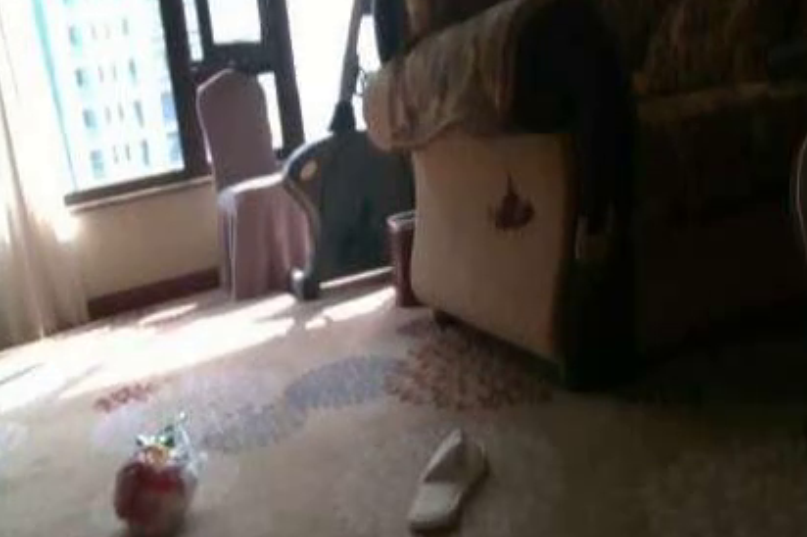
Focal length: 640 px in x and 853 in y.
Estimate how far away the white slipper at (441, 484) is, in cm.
120.6
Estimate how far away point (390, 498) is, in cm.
119.0
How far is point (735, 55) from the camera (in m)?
1.652
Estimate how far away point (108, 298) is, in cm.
358.7
